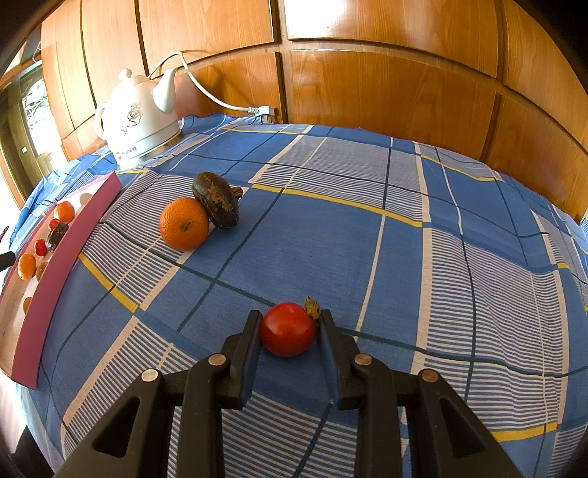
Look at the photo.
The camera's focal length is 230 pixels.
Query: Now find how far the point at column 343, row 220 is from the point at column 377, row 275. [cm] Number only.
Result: 5.6
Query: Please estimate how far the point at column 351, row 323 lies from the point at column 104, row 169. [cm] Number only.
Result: 55.4
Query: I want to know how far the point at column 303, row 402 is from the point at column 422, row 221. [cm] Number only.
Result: 16.6
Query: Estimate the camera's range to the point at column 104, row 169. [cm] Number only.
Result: 34.9
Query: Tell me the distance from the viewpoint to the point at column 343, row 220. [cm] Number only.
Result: 17.4
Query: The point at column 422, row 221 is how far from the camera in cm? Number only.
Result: 16.9
